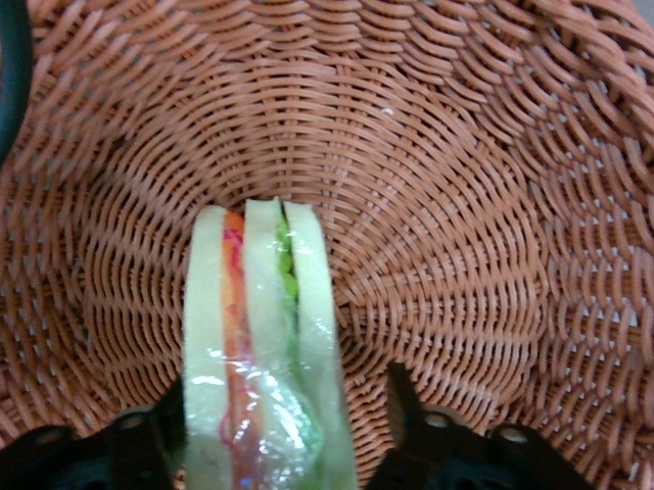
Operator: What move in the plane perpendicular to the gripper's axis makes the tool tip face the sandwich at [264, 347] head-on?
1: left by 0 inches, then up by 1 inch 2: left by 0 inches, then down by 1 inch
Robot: 1
